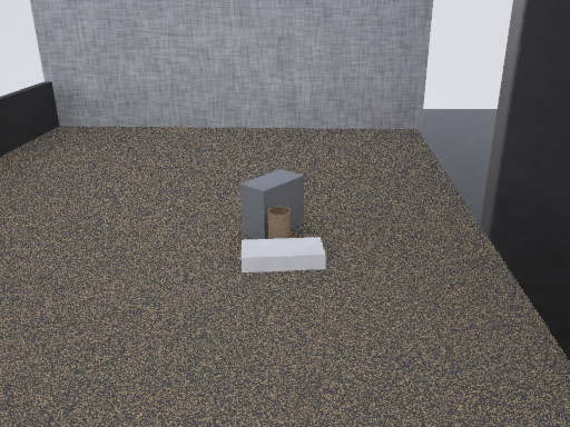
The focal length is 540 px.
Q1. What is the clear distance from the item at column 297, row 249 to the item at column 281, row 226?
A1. 0.6 centimetres.

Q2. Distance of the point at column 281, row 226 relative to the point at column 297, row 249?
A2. 4.8 centimetres.

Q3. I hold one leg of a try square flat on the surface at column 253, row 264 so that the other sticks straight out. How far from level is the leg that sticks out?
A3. 0°.

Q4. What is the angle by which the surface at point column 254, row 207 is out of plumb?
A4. 0°.

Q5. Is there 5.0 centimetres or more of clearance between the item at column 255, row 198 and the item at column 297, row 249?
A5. No.

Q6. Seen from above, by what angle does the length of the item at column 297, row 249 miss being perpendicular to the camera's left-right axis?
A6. 86°.

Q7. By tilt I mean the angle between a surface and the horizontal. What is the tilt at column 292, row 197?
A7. 90°.

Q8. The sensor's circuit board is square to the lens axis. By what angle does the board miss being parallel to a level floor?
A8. 67°.

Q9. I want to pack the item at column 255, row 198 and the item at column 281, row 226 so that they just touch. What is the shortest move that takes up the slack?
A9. 0.7 centimetres.

